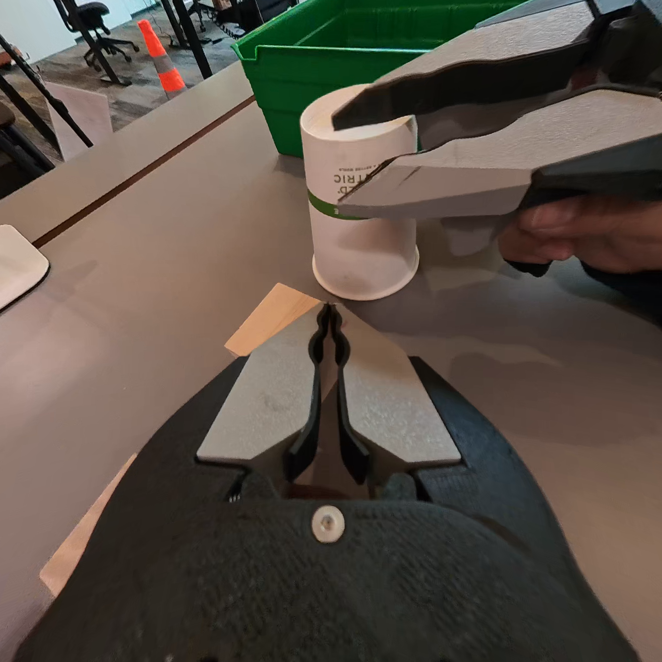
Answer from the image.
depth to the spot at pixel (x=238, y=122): 41 cm.
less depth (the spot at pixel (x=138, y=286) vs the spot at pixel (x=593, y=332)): The spot at pixel (x=593, y=332).
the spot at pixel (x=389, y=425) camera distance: 7 cm.
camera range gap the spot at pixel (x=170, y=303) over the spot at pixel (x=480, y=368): 7 cm.
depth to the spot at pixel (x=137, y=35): 414 cm.
